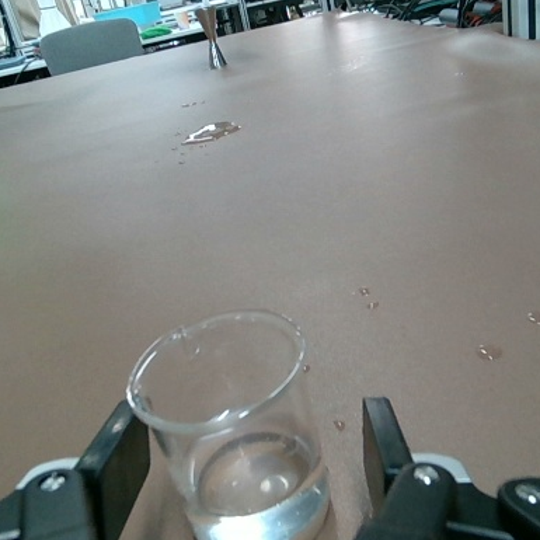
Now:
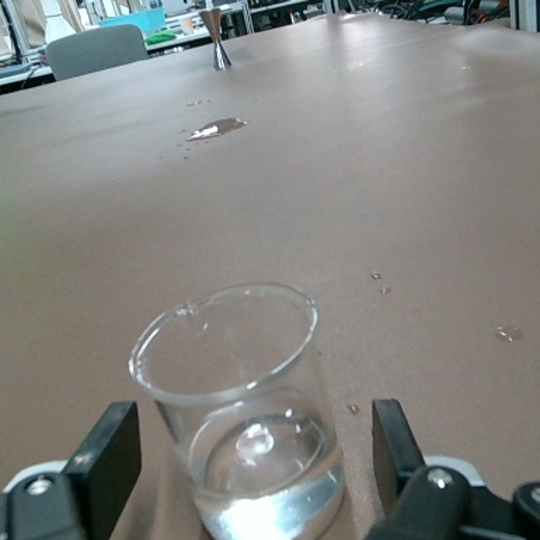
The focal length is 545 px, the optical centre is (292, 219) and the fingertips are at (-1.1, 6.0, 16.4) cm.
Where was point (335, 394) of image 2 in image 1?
[322, 410]
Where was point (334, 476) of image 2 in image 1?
[320, 490]
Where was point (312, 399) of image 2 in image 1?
[299, 419]
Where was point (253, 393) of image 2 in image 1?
[243, 420]
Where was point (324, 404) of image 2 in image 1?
[311, 422]
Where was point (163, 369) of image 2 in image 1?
[158, 394]
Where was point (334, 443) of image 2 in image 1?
[320, 460]
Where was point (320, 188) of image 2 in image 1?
[312, 198]
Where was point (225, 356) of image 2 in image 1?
[217, 380]
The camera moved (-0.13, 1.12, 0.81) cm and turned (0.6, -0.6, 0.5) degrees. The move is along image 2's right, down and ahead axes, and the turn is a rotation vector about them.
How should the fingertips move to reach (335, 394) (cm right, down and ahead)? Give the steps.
In image 1: (322, 410)
Lens distortion: small
Corrected for the turn = (322, 410) rotated by (-0.6, 0.6, -0.5) degrees = (330, 416)
Shift in y = 416 - 394 = 22 px
Pixels from centre = 416 - 219 = 197 px
Depth = (focal length * move down - pixels from centre * move ahead) / shift = (545 * 1.12 - 197 * 0.81) / 22 = (610.4 - 159.57) / 22 = 450.83 / 22 = 20.5 cm
Right of the camera = (x - centre x) * depth / focal length = (335 - 292) * 20.5 / 545 = 1.6 cm
Down from the camera = (y - centre y) * depth / focal length = (394 - 219) * 20.5 / 545 = 6.6 cm
Offset = (right, down, depth) - fingertips = (1.6, 6.6, 20.5) - (-1.1, 6.0, 16.4) = (2.7, 0.6, 4.1) cm
If I closed now, would that point be between the fingertips? no
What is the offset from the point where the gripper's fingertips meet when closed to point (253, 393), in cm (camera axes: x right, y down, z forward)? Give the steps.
In image 1: (243, 420)
Lens distortion: small
Corrected for the turn = (243, 420) rotated by (-0.6, 0.6, -0.5) degrees = (250, 427)
Shift in y = 427 - 393 = 34 px
Pixels from centre = 427 - 219 = 208 px
Depth = (focal length * move down - pixels from centre * move ahead) / shift = (545 * 1.12 - 208 * 0.81) / 34 = (610.4 - 168.48) / 34 = 441.92 / 34 = 13.0 cm
Right of the camera = (x - centre x) * depth / focal length = (253 - 292) * 13.0 / 545 = -0.9 cm
Down from the camera = (y - centre y) * depth / focal length = (393 - 219) * 13.0 / 545 = 4.2 cm
Offset = (right, down, depth) - fingertips = (-0.9, 4.2, 13.0) - (-1.1, 6.0, 16.4) = (0.2, -1.8, -3.4) cm
If I closed now, would that point be between the fingertips? no
